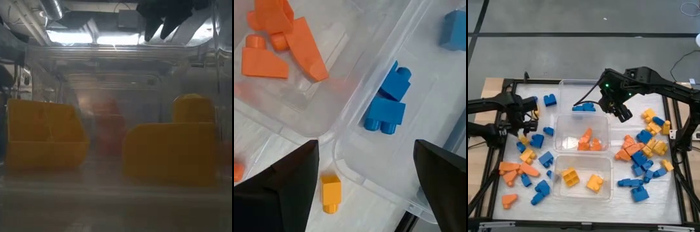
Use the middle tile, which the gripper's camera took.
* **the small yellow block at (331, 192) aperture needed:** 1.4 inches
* **the small yellow block at (331, 192) length estimate:** 2.8 inches
